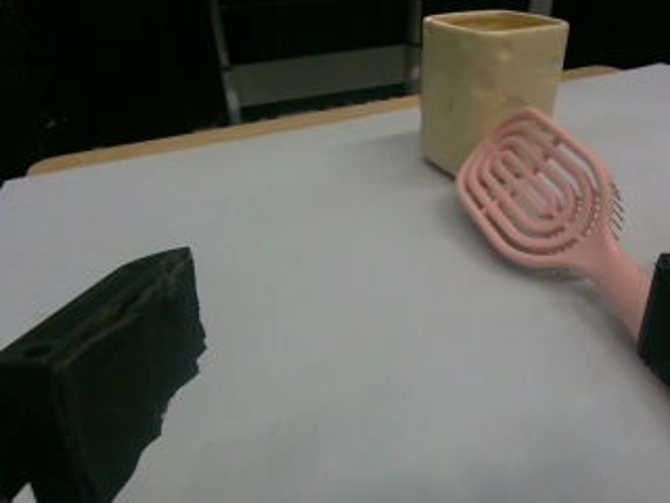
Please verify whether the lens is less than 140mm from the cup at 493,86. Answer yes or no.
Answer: no
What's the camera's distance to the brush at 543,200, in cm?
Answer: The depth of the brush at 543,200 is 27.3cm.
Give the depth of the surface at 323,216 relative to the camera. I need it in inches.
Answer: The distance between the lens and the surface at 323,216 is 12.7in.
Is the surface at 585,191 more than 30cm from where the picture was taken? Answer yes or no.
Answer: no
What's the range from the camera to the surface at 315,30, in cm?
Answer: In this image, the depth of the surface at 315,30 is roughly 170.5cm.
